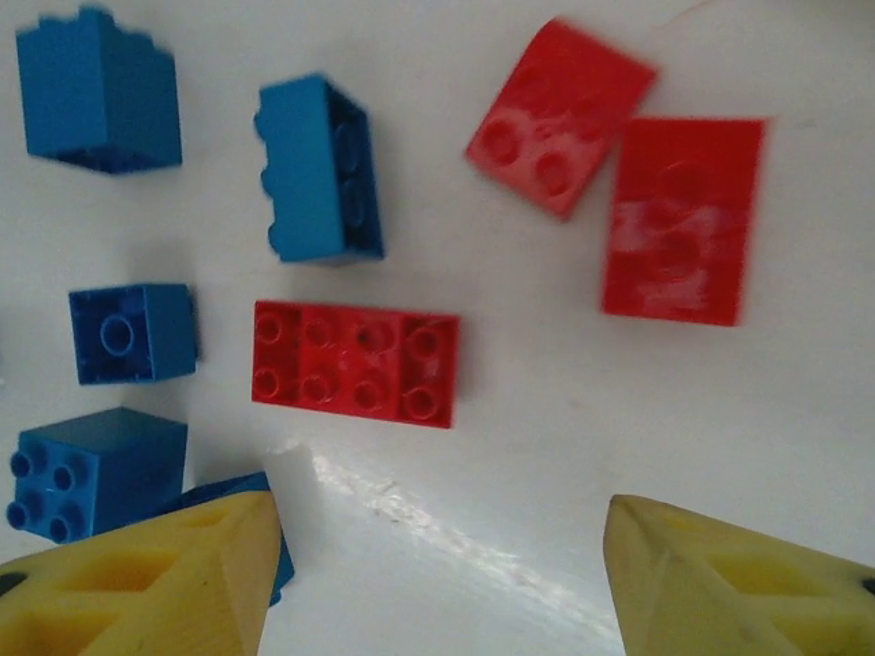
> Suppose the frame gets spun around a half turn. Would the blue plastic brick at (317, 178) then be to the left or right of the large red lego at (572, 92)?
right
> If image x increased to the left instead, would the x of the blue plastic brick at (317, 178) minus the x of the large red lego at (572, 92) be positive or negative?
positive
